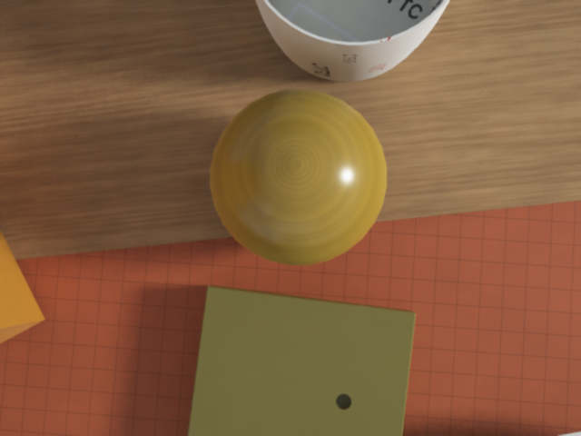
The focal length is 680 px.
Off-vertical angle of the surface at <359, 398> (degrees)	90°
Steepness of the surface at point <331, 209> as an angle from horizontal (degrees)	37°
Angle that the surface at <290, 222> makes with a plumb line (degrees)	54°
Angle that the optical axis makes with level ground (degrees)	85°
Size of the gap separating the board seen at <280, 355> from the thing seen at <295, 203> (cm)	1.8 centimetres
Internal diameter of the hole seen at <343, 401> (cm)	0.7 centimetres
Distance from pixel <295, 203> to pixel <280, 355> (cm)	8.4 centimetres
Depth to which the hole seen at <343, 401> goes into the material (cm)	0.5 centimetres
